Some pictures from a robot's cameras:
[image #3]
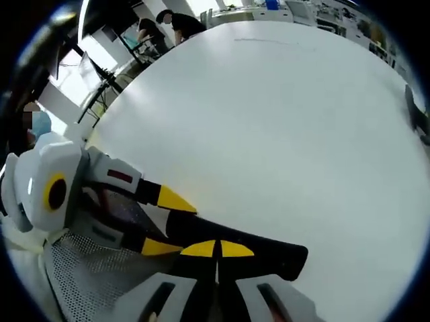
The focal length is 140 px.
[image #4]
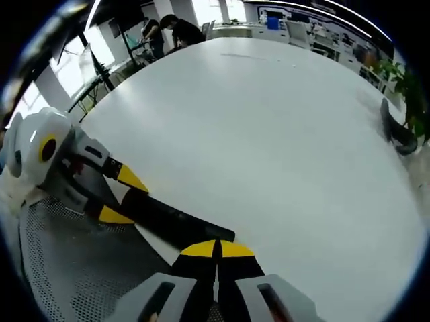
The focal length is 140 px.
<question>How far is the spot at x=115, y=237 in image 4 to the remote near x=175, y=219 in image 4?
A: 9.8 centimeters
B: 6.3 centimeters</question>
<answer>A</answer>
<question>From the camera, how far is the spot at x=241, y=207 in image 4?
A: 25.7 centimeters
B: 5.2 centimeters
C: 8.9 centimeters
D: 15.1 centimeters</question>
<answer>D</answer>
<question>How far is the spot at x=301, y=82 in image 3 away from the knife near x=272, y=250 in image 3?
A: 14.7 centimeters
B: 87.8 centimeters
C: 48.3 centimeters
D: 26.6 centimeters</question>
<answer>D</answer>
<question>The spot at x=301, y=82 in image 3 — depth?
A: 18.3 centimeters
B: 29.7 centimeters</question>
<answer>A</answer>
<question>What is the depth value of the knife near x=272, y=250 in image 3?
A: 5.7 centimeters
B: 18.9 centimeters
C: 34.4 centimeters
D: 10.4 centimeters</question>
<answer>D</answer>
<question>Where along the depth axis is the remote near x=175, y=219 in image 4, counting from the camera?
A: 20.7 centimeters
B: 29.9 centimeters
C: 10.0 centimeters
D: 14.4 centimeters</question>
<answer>D</answer>
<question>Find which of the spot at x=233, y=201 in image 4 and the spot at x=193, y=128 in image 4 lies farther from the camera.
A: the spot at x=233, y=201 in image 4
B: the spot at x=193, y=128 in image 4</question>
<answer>B</answer>
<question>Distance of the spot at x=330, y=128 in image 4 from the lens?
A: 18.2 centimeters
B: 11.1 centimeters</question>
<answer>A</answer>
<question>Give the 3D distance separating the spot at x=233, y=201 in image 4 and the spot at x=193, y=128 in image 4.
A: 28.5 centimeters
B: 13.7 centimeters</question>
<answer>B</answer>
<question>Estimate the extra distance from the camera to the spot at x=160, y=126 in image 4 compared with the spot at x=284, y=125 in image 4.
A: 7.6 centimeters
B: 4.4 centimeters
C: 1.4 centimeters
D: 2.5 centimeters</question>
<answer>B</answer>
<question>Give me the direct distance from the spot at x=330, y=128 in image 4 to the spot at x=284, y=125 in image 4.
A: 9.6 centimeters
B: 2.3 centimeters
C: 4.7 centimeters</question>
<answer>A</answer>
